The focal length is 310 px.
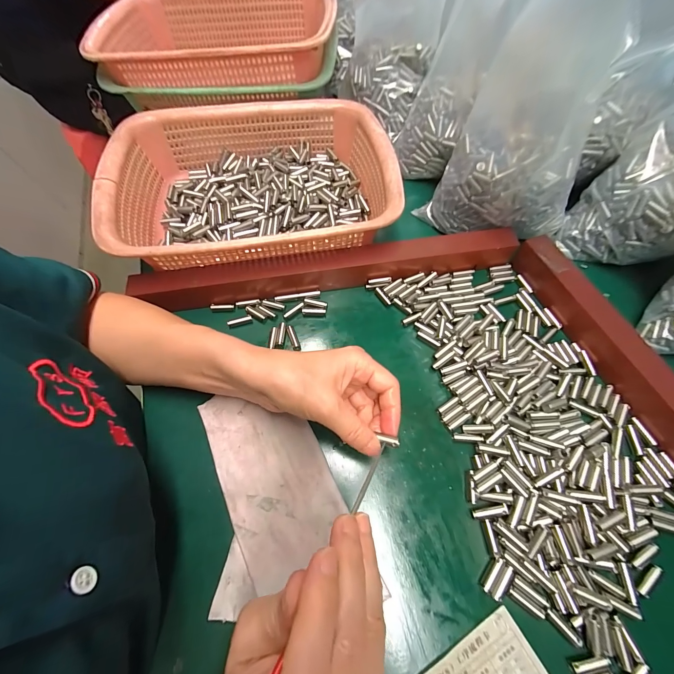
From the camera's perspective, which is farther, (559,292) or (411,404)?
(559,292)

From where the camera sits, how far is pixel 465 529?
240mm

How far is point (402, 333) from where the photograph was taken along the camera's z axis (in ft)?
1.039

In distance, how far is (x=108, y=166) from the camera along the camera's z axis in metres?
0.308

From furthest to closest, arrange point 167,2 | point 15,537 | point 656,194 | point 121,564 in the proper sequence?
1. point 167,2
2. point 656,194
3. point 121,564
4. point 15,537

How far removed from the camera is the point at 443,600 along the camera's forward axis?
22.1 centimetres

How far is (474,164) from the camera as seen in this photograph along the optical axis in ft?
0.983

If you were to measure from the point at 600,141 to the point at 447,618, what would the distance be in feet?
1.500

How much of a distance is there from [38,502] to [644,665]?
0.362 metres

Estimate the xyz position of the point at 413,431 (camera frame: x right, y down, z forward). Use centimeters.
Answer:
(6.9, 8.4, 27.4)

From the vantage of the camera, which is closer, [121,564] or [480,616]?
[121,564]

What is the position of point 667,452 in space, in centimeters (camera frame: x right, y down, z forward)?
(27.5, 9.6, 25.5)

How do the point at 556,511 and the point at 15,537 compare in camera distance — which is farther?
the point at 556,511

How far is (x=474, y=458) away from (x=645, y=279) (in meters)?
0.276

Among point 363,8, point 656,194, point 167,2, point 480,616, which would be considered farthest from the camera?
point 167,2

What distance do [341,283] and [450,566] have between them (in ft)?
0.878

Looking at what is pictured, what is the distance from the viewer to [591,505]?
0.777 ft

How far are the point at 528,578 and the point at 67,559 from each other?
28.0cm

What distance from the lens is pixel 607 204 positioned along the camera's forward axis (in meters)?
0.314

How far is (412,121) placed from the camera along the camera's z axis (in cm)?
37.7

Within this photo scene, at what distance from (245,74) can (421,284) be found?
1.056 feet

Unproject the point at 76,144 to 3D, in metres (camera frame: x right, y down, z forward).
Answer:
(-0.836, -0.617, 0.984)

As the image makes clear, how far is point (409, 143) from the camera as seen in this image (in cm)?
39.0
